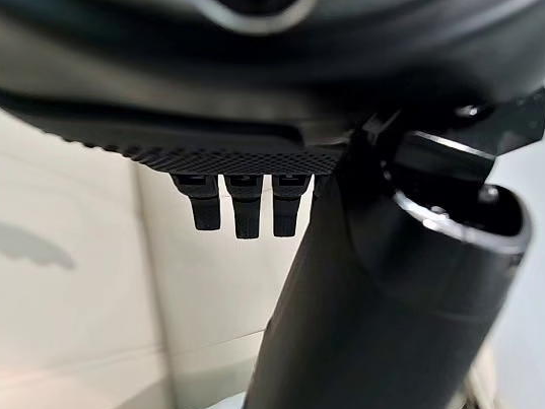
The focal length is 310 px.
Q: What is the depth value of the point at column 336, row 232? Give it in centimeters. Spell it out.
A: eight centimetres
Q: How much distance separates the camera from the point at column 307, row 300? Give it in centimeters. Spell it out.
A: nine centimetres
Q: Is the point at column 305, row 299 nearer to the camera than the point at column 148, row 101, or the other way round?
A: the point at column 148, row 101
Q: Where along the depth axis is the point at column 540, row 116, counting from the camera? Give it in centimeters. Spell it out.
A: seven centimetres
